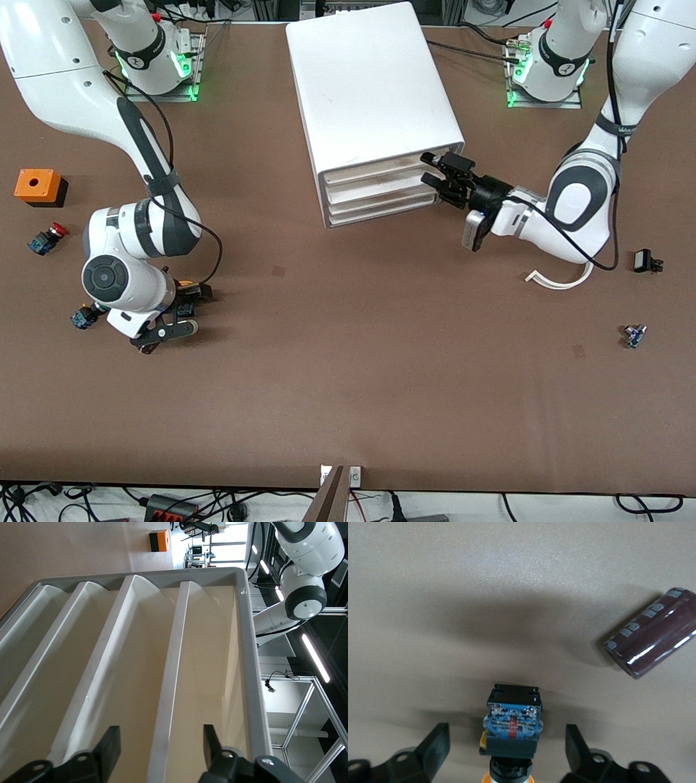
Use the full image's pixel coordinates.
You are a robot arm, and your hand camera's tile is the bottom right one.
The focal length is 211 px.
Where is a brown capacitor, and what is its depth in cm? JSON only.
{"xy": [652, 633], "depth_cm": 11.6}
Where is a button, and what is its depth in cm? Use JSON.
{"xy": [511, 720], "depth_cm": 12.9}
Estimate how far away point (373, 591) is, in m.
0.135
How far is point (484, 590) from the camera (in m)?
0.134
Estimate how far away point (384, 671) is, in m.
0.150
